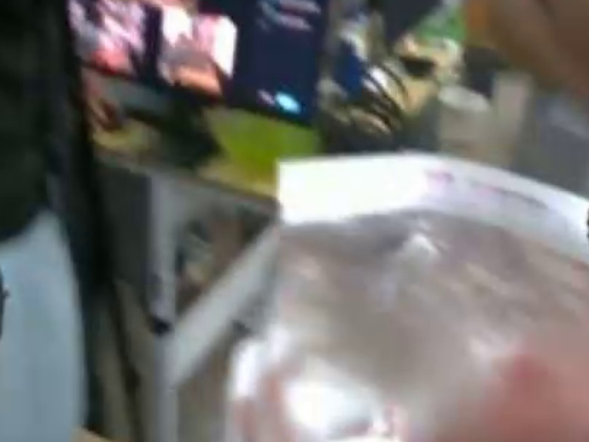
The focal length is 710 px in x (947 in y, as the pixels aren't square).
(1) Pixel [270, 118] is how far from the camera? Reply in plain English.
Solution: Close to 1.387 m.
(2) Which of the two, pixel [554, 285] or pixel [153, 203], is further from the camera? Reply in plain English.
Solution: It's pixel [153, 203].
(3) Give me the range from the camera to pixel [544, 261]. Reply in plain English.
Solution: Depth: 0.413 m.
(4) Tell me which of pixel [502, 250] and pixel [114, 136] sits nearer to the lens. Reply in plain English.
Solution: Pixel [502, 250], I think.
(5) So how far away from us is pixel [44, 261] in this picture? Reply in plain English.
Solution: Roughly 0.840 m.
(6) Distance between pixel [502, 250] and pixel [153, 203] please
Reply in plain English.
Solution: Around 1.222 m.
